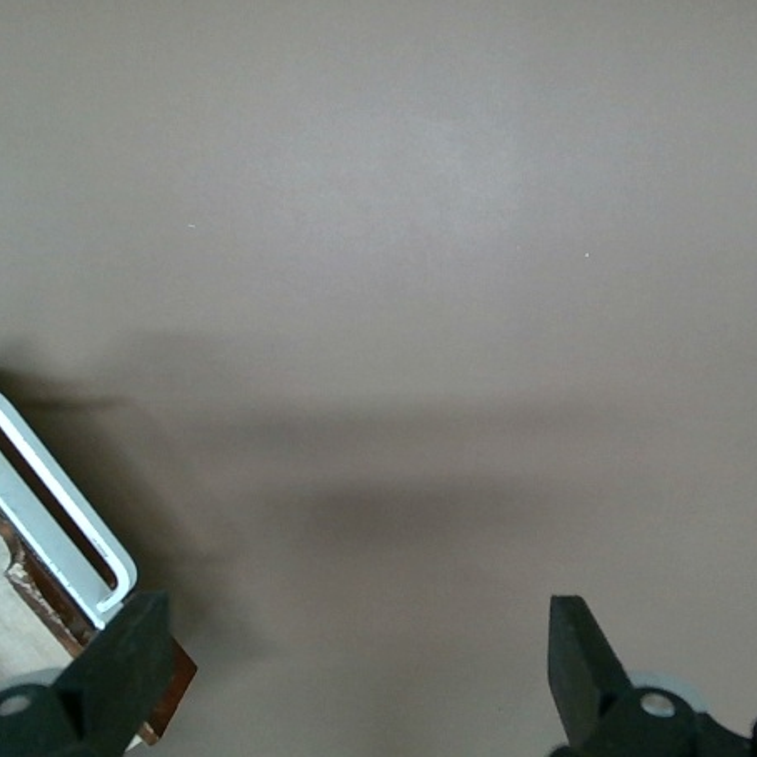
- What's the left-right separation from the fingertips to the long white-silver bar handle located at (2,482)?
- Left 24.9 cm
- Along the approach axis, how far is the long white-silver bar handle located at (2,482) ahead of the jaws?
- 25.3 cm
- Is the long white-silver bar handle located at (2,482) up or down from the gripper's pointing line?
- Down
